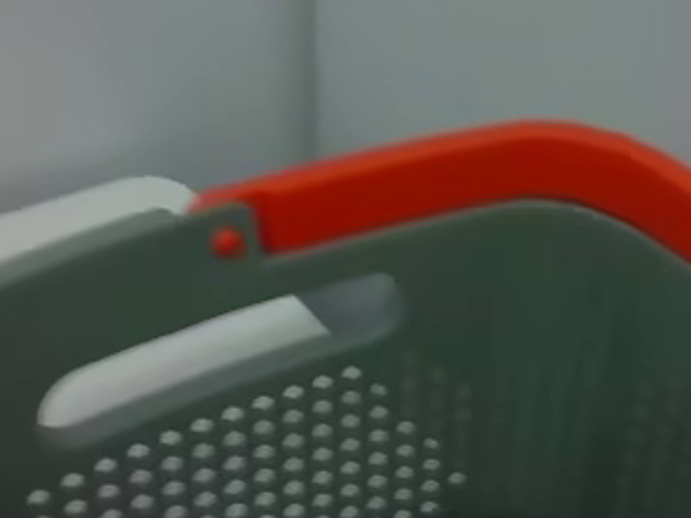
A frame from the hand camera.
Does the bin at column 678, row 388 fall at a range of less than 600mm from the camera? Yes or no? Yes.
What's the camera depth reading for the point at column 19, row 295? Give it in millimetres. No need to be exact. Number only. 356
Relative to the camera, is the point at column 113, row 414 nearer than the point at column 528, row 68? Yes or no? Yes.
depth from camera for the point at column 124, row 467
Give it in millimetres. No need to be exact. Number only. 407
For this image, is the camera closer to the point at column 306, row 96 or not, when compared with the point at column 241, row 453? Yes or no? No.
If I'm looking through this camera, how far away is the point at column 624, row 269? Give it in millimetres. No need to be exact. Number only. 434
